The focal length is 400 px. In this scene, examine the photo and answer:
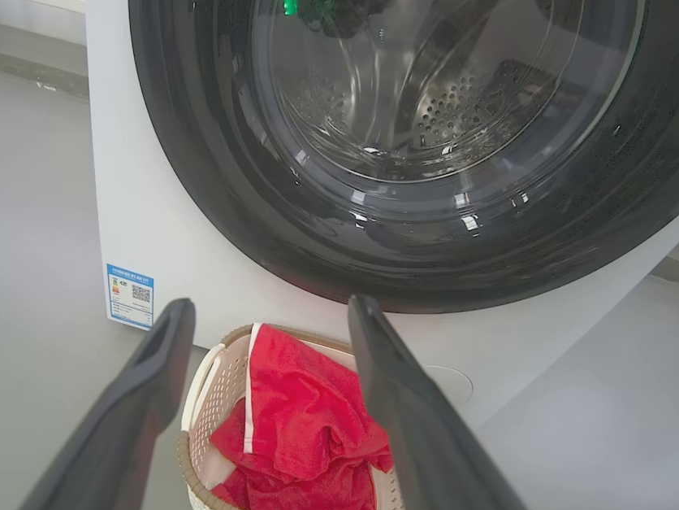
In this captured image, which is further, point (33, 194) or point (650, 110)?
point (33, 194)

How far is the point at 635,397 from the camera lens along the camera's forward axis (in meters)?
0.952

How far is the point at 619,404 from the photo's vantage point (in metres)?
0.907

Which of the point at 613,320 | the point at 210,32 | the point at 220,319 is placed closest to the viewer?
the point at 210,32

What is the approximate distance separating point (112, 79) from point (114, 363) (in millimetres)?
366

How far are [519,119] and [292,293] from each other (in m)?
0.305

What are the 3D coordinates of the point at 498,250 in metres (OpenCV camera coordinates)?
(0.162, -0.004, 0.440)

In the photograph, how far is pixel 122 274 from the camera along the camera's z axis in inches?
19.82

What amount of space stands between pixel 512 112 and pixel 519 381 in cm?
32.5

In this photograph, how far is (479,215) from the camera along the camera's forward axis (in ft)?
1.452

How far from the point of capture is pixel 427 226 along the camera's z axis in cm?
45.0

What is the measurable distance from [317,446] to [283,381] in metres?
0.086

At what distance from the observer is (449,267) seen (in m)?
0.447

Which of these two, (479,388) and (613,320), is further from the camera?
(613,320)

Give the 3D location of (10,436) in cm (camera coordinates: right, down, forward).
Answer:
(-37.7, 21.0, 38.2)

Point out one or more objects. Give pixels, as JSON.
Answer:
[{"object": "drum", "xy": [401, 106]}]

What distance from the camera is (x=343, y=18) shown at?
13.88 inches

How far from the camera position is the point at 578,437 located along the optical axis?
30.61 inches
